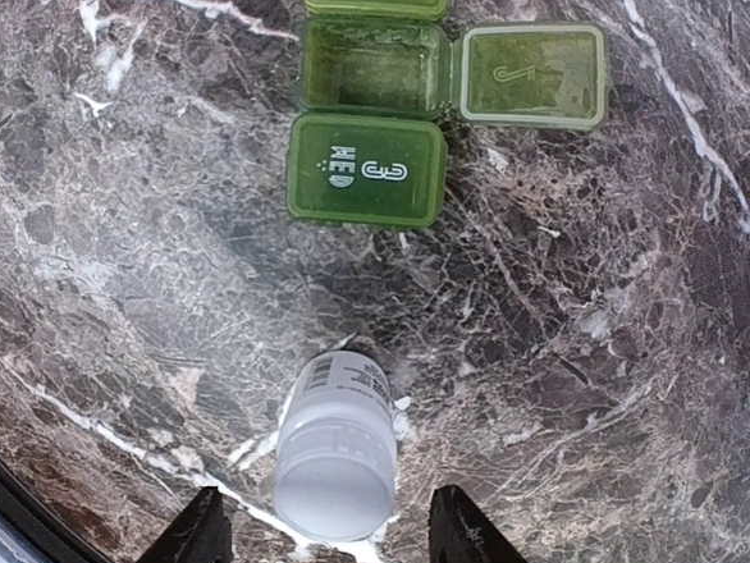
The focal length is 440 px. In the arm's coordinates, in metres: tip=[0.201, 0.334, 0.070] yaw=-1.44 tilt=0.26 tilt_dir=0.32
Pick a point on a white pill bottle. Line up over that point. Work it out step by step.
White pill bottle: pixel (334, 447)
Going straight down, the gripper lands at: (330, 509)
Offset right in the picture ≈ 0.001 m
Offset up in the picture ≈ 0.016 m
Picture right, in the arm's axes = (cos(yaw), sin(yaw)) = (cos(-1.44), sin(-1.44)) = (0.130, -0.991)
Picture up, in the arm's axes = (-sin(yaw), cos(yaw)) = (0.991, 0.130)
Move = offset right · picture right + offset up · picture up = 0.001 · (0.130, -0.991) + 0.016 · (0.991, 0.130) = (0.016, 0.001) m
New position = tip + move = (0.201, 0.334) + (0.016, 0.001) = (0.217, 0.335) m
Distance to move = √(0.016² + 0.001²) = 0.016 m
Lined up already (within 0.02 m)? 0.016 < 0.02, so yes
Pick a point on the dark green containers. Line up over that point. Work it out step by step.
Dark green containers: pixel (369, 104)
Going straight down, the gripper lands at: (330, 509)
Offset right in the picture ≈ 0.009 m
Offset up in the picture ≈ 0.098 m
Picture right, in the arm's axes = (cos(yaw), sin(yaw)) = (cos(-1.44), sin(-1.44)) = (0.130, -0.991)
Picture up, in the arm's axes = (-sin(yaw), cos(yaw)) = (0.991, 0.130)
Move = offset right · picture right + offset up · picture up = 0.009 · (0.130, -0.991) + 0.098 · (0.991, 0.130) = (0.098, 0.004) m
New position = tip + move = (0.201, 0.334) + (0.098, 0.004) = (0.299, 0.338) m
Distance to move = √(0.098² + 0.004²) = 0.098 m
Lined up already (within 0.02 m)? 0.098 ≥ 0.02, so no
